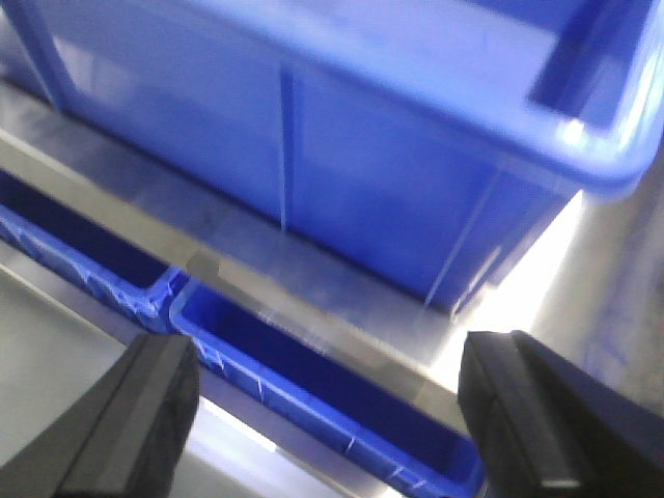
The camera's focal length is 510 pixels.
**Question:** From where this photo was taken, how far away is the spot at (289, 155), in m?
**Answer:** around 0.269 metres

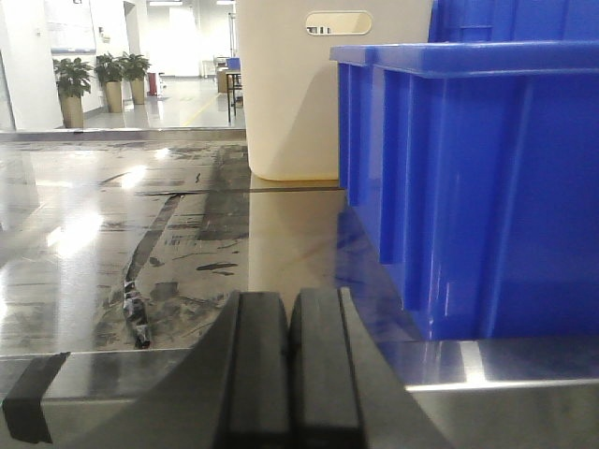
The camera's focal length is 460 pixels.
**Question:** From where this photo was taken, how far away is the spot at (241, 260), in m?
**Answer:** around 0.390 metres

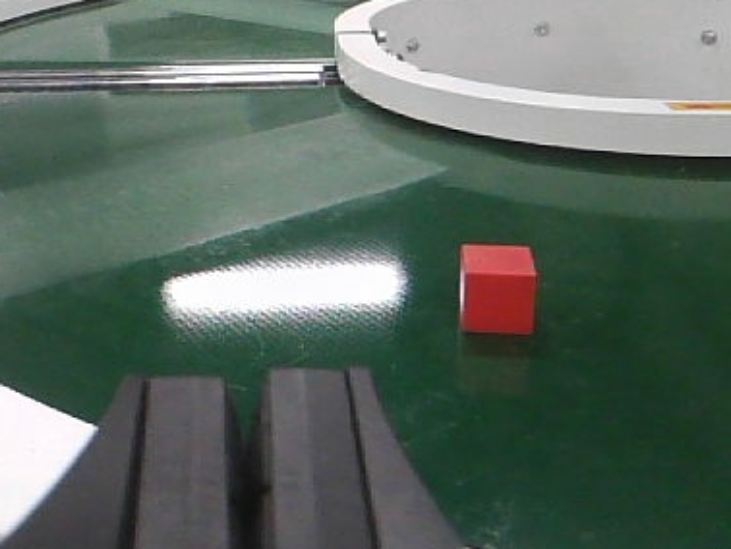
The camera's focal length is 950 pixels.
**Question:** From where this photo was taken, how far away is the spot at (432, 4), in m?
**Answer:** around 1.234 metres

